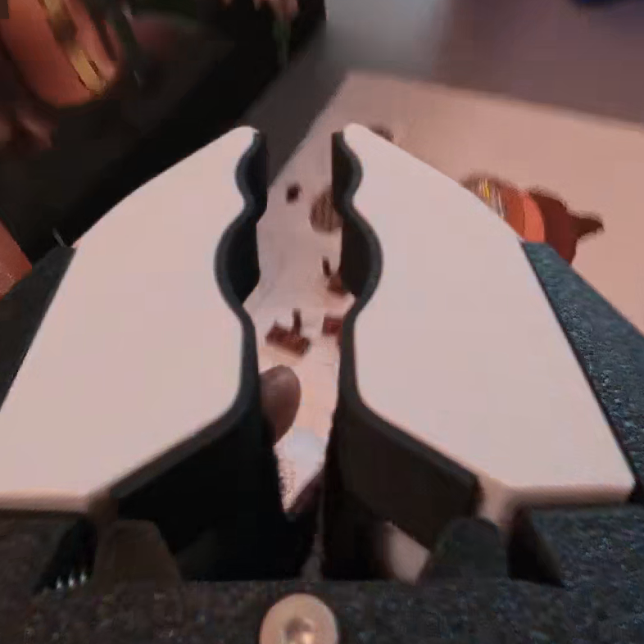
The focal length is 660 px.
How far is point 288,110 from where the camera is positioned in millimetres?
338

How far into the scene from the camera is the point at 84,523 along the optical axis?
0.067 m

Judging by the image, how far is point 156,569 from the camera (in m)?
0.063

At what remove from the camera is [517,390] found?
0.077 m

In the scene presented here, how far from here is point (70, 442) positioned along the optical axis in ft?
0.236

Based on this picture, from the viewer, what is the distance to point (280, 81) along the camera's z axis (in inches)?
13.90

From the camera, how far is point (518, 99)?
326 mm

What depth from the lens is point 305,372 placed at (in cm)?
25.8

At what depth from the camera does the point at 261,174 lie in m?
0.121
